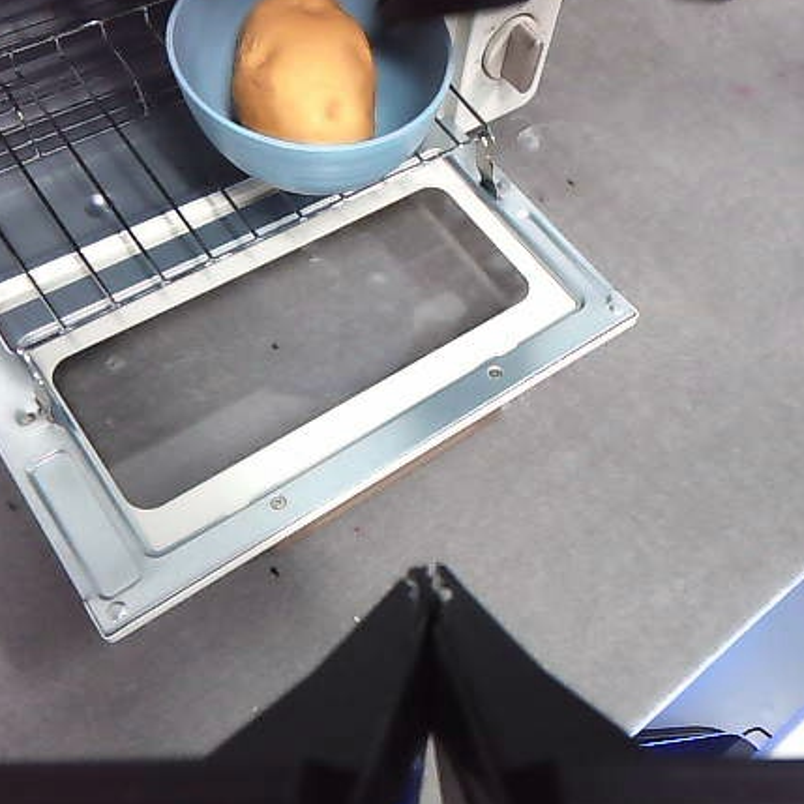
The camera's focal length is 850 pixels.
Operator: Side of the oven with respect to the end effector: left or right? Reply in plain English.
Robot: Looks like left.
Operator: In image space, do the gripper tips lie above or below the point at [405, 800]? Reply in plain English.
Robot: The gripper tips appear above the point at [405, 800] in the photo.
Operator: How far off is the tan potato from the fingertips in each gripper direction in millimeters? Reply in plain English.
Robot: To get to the tan potato: 53 mm left, 78 mm up and 282 mm forward.
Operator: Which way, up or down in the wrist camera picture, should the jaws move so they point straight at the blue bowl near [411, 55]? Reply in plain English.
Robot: Up, toward the blue bowl.
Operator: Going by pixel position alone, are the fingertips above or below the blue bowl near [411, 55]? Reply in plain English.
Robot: The fingertips appear below the blue bowl near [411, 55] in the picture.
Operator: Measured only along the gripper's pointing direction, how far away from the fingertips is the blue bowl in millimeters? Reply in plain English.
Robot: 339 mm or so.
